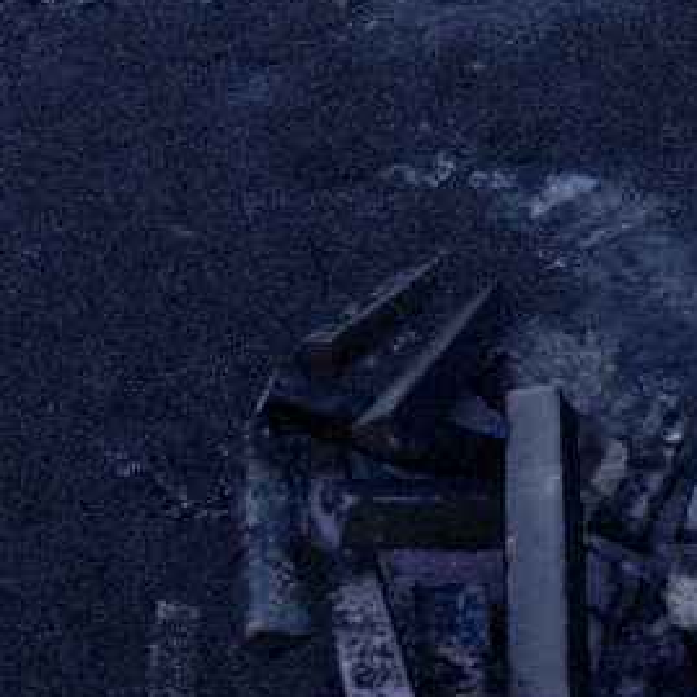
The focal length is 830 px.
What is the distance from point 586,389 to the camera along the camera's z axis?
3.80 m

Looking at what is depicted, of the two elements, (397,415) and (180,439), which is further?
(180,439)

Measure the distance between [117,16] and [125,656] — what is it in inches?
246

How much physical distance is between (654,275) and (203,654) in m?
2.93

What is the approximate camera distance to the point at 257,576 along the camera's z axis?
2702 mm

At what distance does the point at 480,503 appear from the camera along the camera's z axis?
3015mm

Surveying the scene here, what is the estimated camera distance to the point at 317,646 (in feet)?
8.53

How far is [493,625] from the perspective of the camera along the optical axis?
9.20 ft

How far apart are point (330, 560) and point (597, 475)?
3.41 feet

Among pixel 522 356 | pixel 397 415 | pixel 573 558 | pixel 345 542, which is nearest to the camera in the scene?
pixel 345 542

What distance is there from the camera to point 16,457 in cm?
340

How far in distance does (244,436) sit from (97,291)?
1.44 meters

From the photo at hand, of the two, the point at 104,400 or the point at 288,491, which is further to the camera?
the point at 104,400

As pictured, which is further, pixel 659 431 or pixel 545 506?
pixel 659 431

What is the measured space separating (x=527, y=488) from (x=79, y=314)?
7.81ft

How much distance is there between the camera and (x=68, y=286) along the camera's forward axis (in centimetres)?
450

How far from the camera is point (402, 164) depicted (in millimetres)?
5355

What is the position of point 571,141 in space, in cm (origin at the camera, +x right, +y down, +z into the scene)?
(115, -109, 499)

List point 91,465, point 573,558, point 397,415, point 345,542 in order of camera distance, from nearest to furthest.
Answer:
point 345,542, point 573,558, point 397,415, point 91,465

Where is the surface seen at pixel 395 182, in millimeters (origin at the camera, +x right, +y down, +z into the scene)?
(204, -860, 4701)

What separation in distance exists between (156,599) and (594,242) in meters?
2.93

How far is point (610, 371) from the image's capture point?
3.90 metres

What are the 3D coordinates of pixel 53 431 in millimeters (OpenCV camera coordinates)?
(-1278, 361, 3393)
